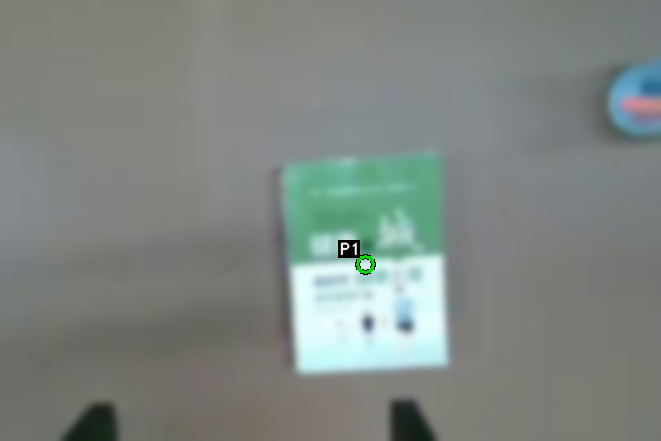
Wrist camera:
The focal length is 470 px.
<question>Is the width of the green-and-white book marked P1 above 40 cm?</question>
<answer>Nope</answer>
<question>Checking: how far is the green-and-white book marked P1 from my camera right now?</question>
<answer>I'd say 52.4 cm.</answer>
